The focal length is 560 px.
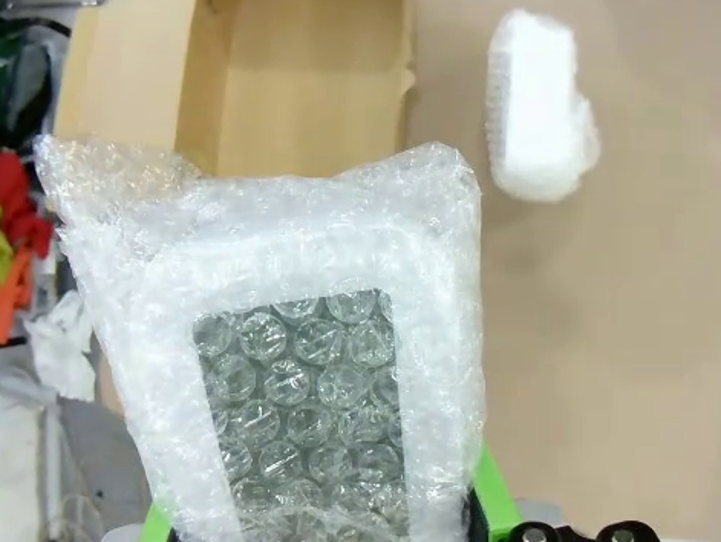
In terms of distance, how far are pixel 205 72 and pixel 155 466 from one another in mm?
454

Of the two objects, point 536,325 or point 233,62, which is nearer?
point 536,325

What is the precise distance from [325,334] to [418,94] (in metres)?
0.437

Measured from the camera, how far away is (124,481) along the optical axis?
4.967 ft

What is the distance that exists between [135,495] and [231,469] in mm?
1678

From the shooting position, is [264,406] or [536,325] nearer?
[264,406]

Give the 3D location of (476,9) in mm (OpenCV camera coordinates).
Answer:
(114, -251, 488)

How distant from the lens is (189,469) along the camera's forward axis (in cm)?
10.4

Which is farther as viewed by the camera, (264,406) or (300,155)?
(300,155)

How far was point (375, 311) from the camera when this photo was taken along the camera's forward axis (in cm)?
10.5

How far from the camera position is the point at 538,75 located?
405 mm

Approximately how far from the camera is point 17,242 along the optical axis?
1.368m

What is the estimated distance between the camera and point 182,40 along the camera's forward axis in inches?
17.59

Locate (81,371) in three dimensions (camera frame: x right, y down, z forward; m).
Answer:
(-0.829, 0.292, 1.497)

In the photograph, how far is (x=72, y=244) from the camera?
0.099 m

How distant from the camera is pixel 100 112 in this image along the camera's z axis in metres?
0.494

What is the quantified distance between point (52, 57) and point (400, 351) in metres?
1.713

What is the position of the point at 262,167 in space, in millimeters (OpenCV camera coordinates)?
(-93, -100, 522)

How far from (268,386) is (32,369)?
180.5 centimetres

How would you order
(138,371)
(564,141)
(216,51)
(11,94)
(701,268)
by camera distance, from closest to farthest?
(138,371), (564,141), (701,268), (216,51), (11,94)

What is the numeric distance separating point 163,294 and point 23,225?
61.21 inches

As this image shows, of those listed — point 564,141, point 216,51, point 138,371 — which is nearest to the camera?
point 138,371

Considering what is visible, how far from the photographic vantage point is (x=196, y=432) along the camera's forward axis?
0.339 feet
